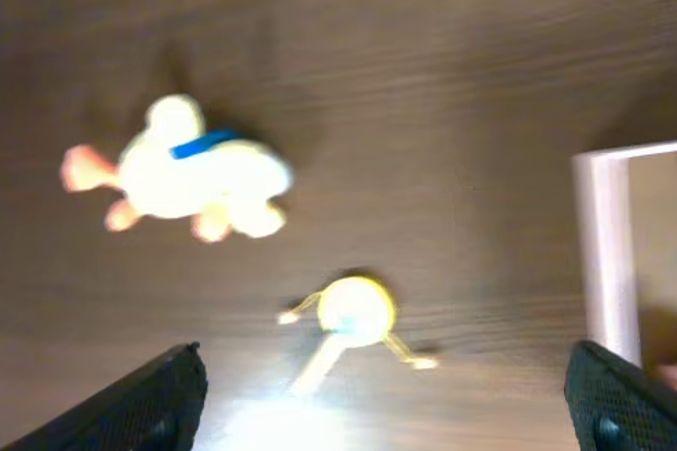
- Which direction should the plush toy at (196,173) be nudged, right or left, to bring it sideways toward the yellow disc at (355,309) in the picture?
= right
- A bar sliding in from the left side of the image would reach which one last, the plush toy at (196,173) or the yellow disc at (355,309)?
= the yellow disc
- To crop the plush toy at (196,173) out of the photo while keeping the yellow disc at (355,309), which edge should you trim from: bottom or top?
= top
